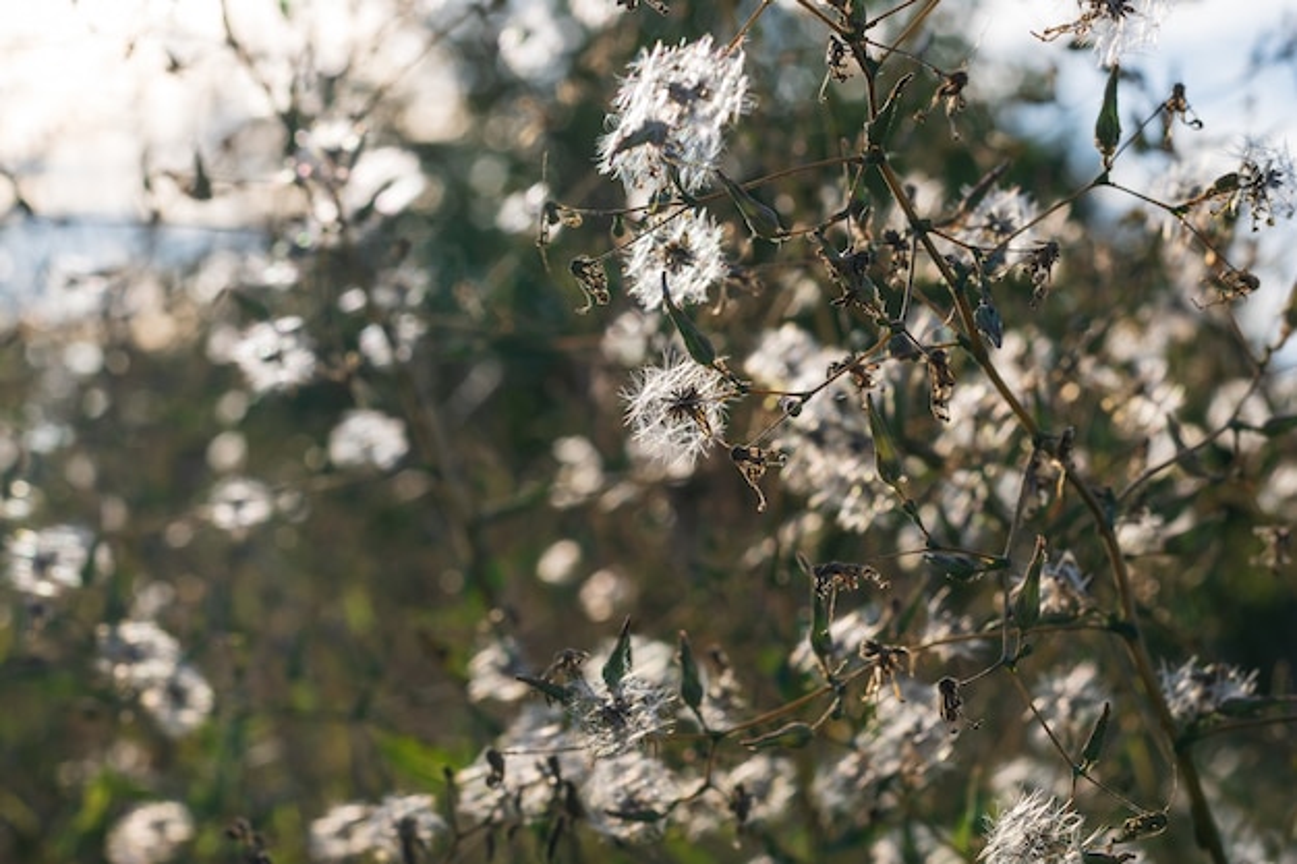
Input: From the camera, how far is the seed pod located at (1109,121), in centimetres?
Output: 34.4 cm, roughly.
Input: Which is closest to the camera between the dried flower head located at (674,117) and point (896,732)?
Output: The dried flower head located at (674,117) sits closer.
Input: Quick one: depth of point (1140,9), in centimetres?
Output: It's 34.2 cm away.
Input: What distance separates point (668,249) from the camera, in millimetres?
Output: Maybe 353 mm.
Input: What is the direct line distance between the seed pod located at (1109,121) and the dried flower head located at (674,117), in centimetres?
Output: Approximately 6.6 cm.
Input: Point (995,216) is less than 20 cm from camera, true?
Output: No
